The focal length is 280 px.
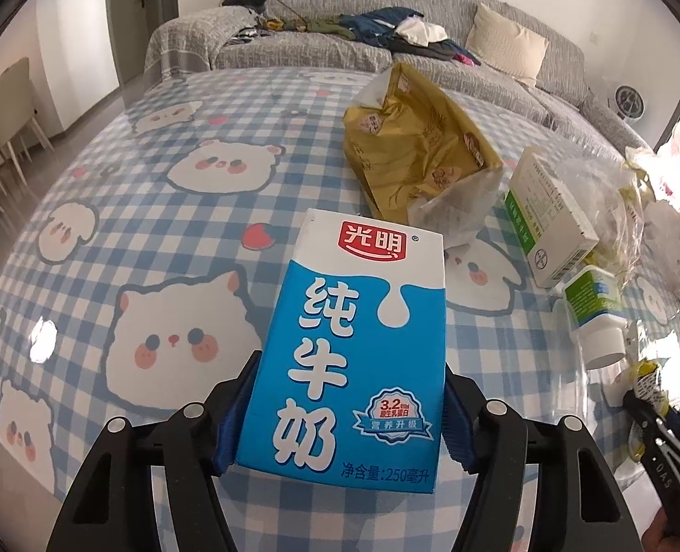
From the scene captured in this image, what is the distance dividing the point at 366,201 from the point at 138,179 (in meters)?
0.210

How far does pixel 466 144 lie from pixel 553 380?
159 millimetres

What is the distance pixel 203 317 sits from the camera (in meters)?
0.143

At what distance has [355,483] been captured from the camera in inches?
2.60

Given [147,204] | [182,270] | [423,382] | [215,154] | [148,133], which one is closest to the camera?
[423,382]

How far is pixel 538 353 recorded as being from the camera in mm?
149

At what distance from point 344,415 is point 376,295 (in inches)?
1.75

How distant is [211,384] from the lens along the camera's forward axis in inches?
4.89

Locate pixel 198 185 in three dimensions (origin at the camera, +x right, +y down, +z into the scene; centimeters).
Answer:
(-11.4, -7.4, 20.2)

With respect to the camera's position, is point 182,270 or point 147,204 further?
point 147,204

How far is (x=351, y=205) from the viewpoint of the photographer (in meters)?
0.201

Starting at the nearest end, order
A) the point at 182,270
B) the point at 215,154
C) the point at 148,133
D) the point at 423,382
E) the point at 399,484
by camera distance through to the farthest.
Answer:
the point at 399,484
the point at 423,382
the point at 182,270
the point at 215,154
the point at 148,133

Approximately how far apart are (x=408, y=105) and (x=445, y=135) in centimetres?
6.2

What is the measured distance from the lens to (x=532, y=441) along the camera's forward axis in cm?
5.8

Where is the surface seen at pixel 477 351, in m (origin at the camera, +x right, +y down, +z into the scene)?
(0.080, 0.043, 0.148)

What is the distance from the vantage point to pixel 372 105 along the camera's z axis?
0.734 ft

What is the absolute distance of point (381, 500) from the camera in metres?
0.101

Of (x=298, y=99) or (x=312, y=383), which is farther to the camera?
(x=298, y=99)

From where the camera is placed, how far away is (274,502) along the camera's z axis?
0.315 feet

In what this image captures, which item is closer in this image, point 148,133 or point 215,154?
point 215,154

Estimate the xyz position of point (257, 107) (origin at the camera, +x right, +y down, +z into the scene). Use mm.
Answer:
(-99, -203, 288)

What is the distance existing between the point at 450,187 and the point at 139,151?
30.6 centimetres

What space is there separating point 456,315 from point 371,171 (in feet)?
0.377
